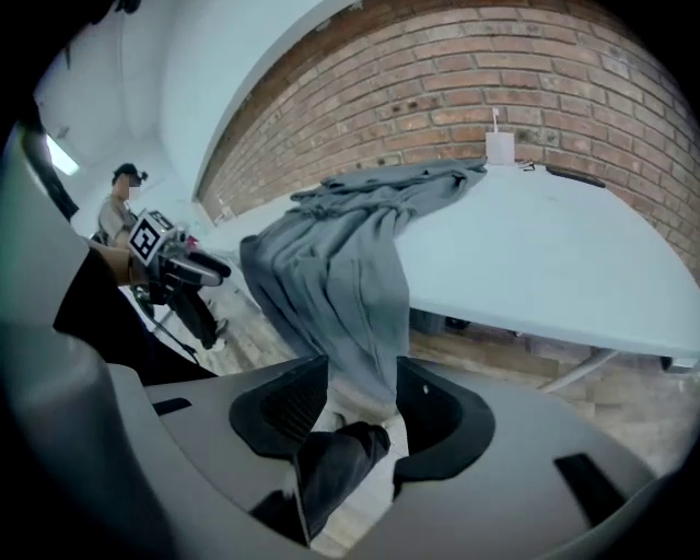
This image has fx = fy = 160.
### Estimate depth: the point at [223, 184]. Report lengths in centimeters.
About 131.6 cm from the camera.

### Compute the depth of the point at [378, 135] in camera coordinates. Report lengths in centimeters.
I'd estimate 50.5 cm.

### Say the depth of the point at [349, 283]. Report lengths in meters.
The depth is 0.132 m.

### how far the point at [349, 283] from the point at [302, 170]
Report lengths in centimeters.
About 94.0 cm, straight-line.

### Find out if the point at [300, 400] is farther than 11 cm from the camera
No.

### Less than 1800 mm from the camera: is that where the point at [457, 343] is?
Yes.

